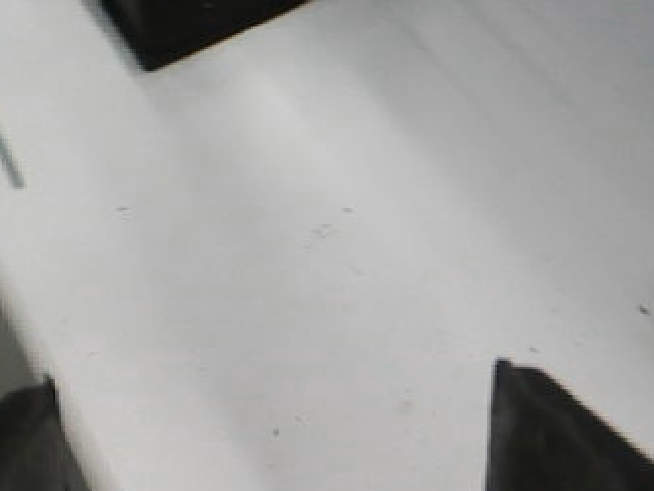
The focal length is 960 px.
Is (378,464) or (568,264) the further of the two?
(568,264)

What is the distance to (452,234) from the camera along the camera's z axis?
0.405 meters

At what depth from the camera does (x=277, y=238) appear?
15.75 inches

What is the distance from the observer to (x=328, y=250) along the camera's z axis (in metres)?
0.398

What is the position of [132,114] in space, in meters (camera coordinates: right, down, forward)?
(-0.088, -0.059, 0.432)

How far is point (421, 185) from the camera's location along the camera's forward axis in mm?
418

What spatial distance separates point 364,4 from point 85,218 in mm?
177

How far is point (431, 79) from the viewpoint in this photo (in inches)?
17.72

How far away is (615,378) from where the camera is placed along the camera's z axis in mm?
374

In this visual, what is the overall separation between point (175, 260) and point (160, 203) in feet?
0.098

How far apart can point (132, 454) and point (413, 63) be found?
8.74 inches

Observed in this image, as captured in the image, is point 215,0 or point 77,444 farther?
point 215,0

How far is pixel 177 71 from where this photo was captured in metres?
0.447

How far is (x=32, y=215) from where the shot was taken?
1.315ft

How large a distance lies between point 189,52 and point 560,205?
0.183 metres

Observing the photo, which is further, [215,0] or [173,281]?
[215,0]

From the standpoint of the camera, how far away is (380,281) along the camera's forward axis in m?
0.392

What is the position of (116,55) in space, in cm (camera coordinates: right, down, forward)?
(-10.0, -9.0, 45.1)

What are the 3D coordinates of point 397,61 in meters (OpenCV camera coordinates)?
(0.033, -0.087, 0.455)

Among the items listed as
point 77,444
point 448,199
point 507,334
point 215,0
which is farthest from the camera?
point 215,0

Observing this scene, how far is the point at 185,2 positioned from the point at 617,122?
202 mm

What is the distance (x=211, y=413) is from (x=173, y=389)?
0.017m

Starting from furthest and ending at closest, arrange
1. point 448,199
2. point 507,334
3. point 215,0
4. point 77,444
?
point 215,0, point 448,199, point 507,334, point 77,444
